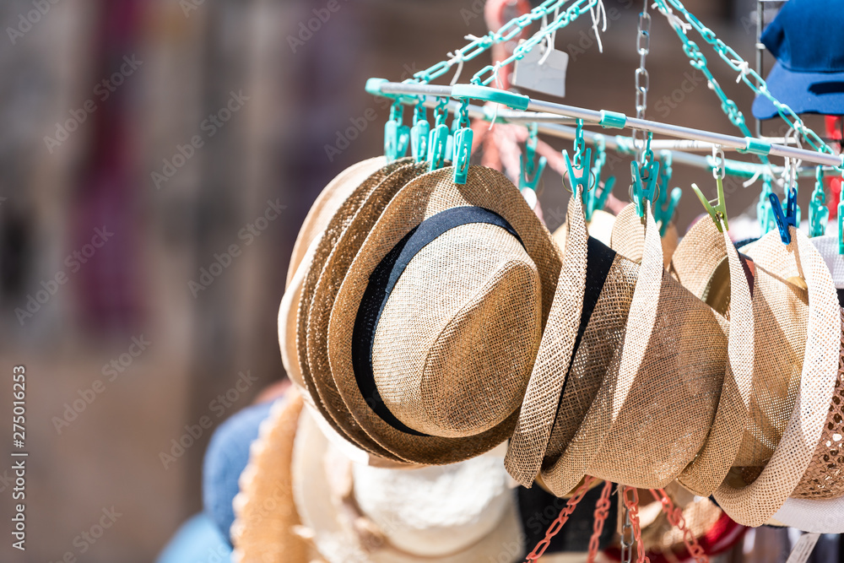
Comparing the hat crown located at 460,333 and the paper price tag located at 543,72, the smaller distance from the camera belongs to the hat crown.
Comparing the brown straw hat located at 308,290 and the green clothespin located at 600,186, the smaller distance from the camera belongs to the brown straw hat.
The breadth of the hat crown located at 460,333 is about 17.7 cm.
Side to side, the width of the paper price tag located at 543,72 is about 4.7 cm.
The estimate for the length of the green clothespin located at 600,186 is 9.0 cm.
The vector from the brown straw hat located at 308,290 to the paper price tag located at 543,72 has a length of 29.5 cm.
